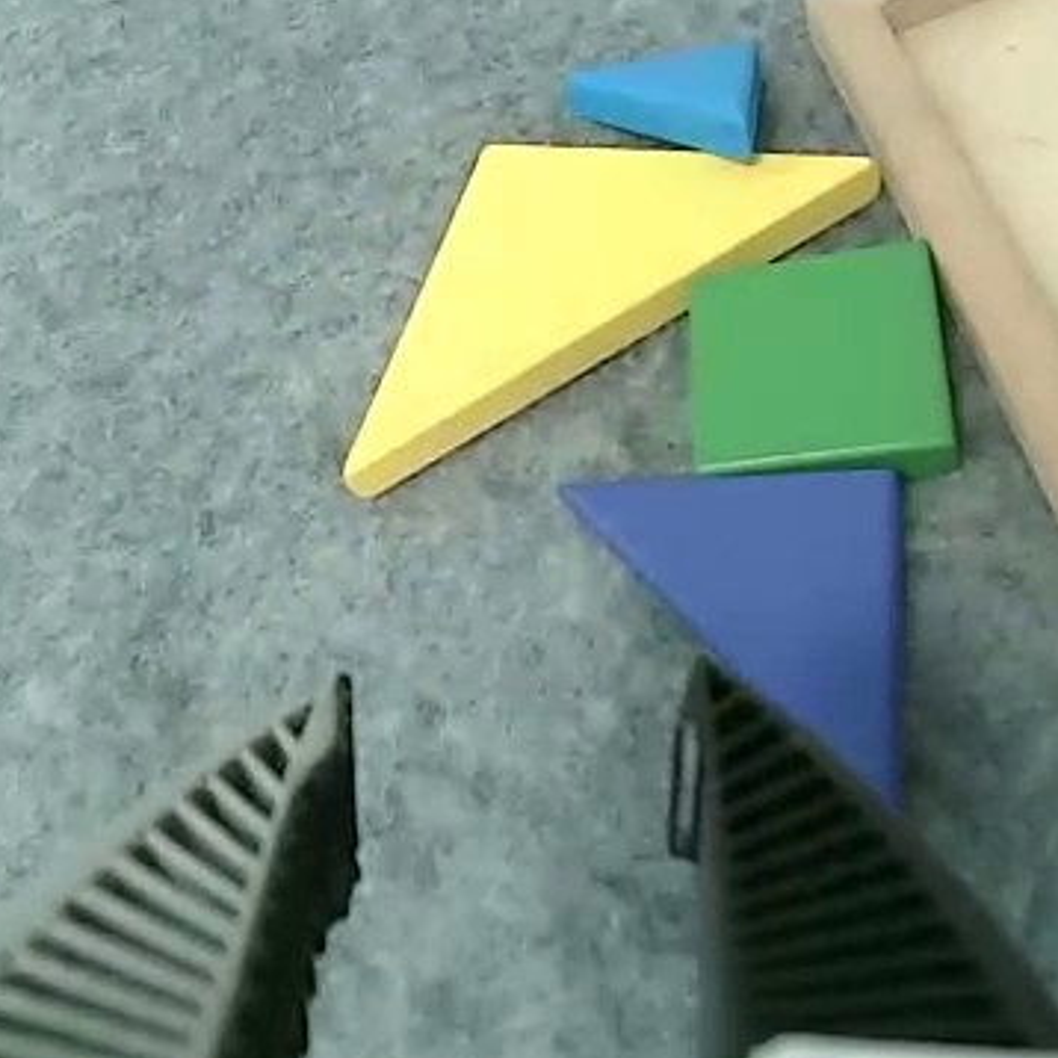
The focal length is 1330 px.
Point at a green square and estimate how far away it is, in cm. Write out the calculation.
Pixel: (820, 370)
Opposite edges: (692, 386), (944, 355)
Size in pixels = √((944 − 692)² + (386 − 355)²) = 254 px
Real size ≈ 3.3 cm
Depth = focal length × real size / size in pixels = 1330 × 3.3 / 254 = 17.3 cm
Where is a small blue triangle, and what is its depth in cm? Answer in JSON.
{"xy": [695, 96], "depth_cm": 20.7}
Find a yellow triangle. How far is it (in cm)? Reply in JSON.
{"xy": [571, 252], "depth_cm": 20.6}
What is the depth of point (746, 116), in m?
0.201
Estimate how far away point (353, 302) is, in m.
0.219
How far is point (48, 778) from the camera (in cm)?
19.9
